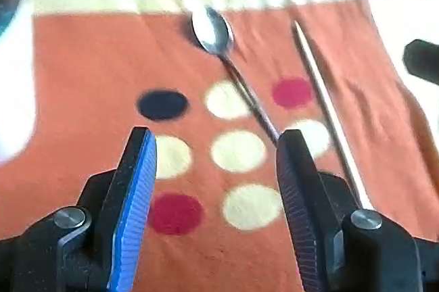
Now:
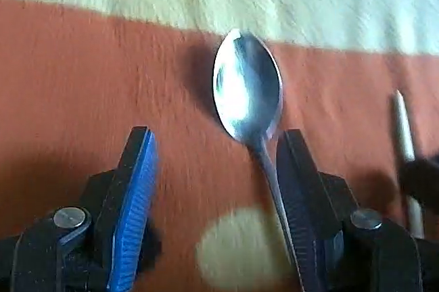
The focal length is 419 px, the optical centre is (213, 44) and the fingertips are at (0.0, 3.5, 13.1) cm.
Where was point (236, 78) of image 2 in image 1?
[206, 28]
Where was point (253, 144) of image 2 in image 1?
[222, 54]
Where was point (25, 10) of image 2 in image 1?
[98, 17]
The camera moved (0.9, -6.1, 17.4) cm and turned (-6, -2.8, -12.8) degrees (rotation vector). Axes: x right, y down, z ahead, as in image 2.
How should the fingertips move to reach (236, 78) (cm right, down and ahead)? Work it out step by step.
In image 1: (206, 28)
Lens distortion: small
With the camera's turn undone = (206, 28) rotated by (6, 2.8, 12.8) degrees = (235, -15)
Parallax in y = -15 - 78 = -93 px
Pixels from centre = -15 - 44 = -59 px
Depth = (focal length * move down - pixels from centre * move ahead) / parallax = (419 * (-6.1) - (-59) * 17.4) / (-93) = (-2555.9 - (-1026.6)) / (-93) = -1529.3 / (-93) = 16.4 cm
Right of the camera = (x - centre x) * depth / focal length = (236 - 213) * 16.4 / 419 = 0.9 cm
Down from the camera = (y - centre y) * depth / focal length = (78 - 44) * 16.4 / 419 = 1.3 cm
From the fingertips = (right, down, depth) - fingertips = (0.9, 1.3, 16.4) - (0.0, 3.5, 13.1) = (0.9, -2.2, 3.3) cm
Between the fingers? no
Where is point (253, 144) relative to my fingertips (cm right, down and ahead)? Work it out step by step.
In image 1: (222, 54)
Lens distortion: small
With the camera's turn undone = (222, 54) rotated by (6, 2.8, 12.8) degrees = (245, 14)
Parallax in y = 14 - 144 = -130 px
Pixels from centre = 14 - 44 = -30 px
Depth = (focal length * move down - pixels from centre * move ahead) / parallax = (419 * (-6.1) - (-30) * 17.4) / (-130) = (-2555.9 - (-522)) / (-130) = -2033.9 / (-130) = 15.6 cm
Right of the camera ~ 1.5 cm
Down from the camera ~ 3.9 cm
From the fingertips = (right, down, depth) - fingertips = (1.5, 3.9, 15.6) - (0.0, 3.5, 13.1) = (1.5, 0.4, 2.5) cm
Between the fingers? no
